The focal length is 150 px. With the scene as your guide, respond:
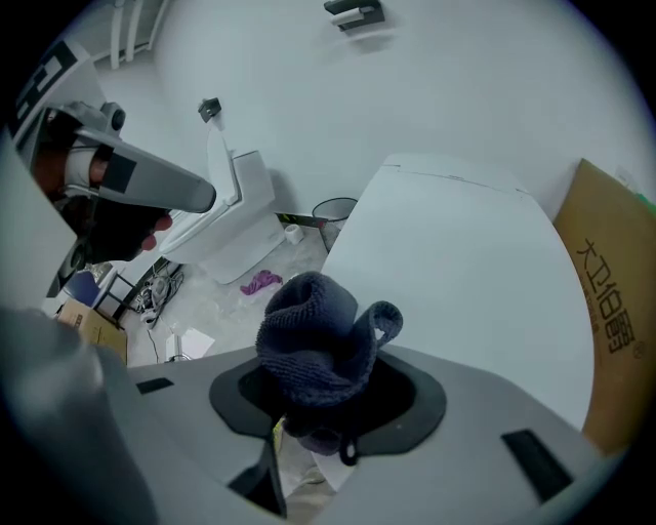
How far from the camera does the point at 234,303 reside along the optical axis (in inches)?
30.73

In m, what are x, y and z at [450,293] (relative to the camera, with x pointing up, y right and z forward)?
(-0.028, 0.114, 0.123)

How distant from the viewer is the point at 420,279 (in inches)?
5.51

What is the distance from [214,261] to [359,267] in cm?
91.9

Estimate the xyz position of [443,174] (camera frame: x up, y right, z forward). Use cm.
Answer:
(19.9, 25.6, 27.2)

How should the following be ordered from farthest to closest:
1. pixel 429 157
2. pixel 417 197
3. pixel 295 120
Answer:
pixel 295 120 → pixel 429 157 → pixel 417 197

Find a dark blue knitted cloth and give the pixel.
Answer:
[313,344]

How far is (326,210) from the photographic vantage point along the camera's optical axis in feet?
2.867

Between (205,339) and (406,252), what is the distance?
996 millimetres

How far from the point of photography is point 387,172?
31.7 centimetres

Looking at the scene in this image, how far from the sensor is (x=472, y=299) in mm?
113

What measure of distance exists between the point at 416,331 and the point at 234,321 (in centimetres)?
85.1

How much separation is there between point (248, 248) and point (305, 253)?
366mm

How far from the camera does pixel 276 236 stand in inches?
40.83

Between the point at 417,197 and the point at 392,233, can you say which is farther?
the point at 417,197

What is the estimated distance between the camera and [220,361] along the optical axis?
60 millimetres

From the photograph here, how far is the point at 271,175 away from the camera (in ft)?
3.116

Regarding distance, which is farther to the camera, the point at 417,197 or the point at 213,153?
the point at 213,153
